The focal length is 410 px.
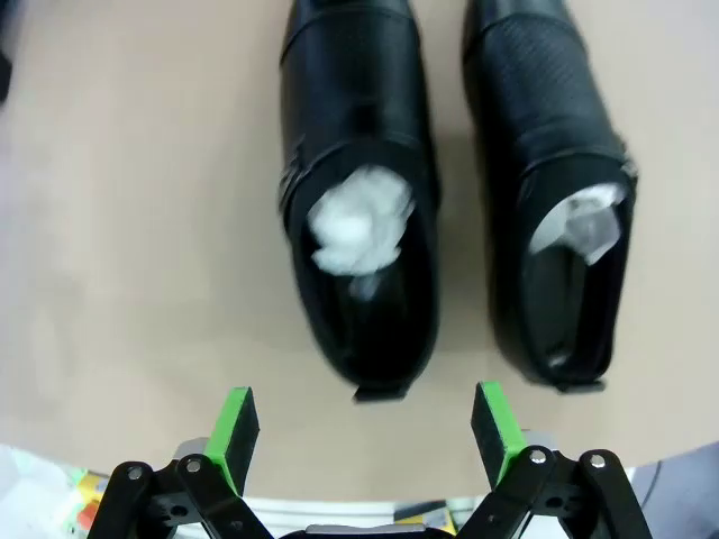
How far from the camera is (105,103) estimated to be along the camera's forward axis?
255mm

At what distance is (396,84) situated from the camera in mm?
191

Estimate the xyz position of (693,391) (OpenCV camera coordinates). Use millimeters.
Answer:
(315, 106, 281)

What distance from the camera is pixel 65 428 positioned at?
331 mm

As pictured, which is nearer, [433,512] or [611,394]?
[611,394]

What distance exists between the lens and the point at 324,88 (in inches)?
7.54

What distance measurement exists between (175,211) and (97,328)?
0.436ft

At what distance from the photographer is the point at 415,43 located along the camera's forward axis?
204 mm

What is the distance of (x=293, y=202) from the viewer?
18.7 centimetres

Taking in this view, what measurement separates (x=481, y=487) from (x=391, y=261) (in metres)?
0.23

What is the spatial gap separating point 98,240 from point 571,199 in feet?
1.07

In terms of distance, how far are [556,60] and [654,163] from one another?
0.13 metres

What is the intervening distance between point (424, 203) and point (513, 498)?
0.12 meters

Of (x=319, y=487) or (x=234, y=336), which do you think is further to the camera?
(x=319, y=487)

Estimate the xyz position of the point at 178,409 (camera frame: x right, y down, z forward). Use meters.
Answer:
(-0.153, 0.110, 0.311)

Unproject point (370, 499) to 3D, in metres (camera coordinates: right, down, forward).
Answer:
(0.010, 0.191, 0.320)

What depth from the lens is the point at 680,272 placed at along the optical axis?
258 mm

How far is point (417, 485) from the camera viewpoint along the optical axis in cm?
31.4

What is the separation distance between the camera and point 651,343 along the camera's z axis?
273 millimetres

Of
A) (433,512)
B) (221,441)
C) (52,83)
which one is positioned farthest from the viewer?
(433,512)

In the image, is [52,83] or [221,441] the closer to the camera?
[221,441]

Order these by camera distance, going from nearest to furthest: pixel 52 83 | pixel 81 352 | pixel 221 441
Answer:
1. pixel 221 441
2. pixel 52 83
3. pixel 81 352

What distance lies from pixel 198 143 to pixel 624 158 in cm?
26.2
